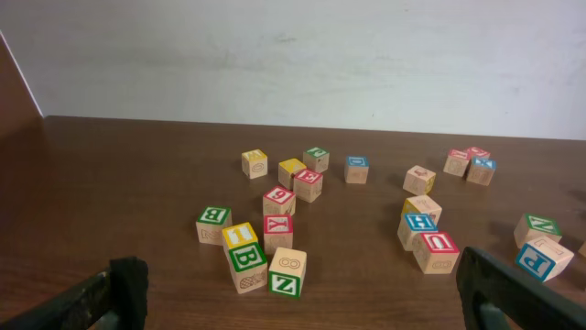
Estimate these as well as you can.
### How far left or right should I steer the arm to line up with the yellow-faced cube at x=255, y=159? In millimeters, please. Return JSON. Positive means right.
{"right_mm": -56}

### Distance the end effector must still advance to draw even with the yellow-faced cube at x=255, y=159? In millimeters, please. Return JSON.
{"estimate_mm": 326}

